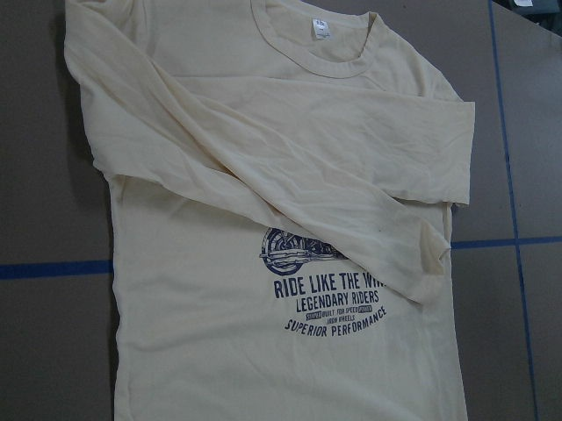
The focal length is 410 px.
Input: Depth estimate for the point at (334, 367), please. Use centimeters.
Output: about 40.4 centimeters
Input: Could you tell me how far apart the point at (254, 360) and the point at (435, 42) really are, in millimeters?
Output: about 492 millimeters
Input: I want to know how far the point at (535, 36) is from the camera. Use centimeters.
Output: about 75.2 centimeters
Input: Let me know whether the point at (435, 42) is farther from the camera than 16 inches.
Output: yes
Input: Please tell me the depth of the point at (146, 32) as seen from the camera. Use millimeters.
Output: about 346 millimeters
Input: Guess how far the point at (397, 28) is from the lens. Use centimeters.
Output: about 53.4 centimeters
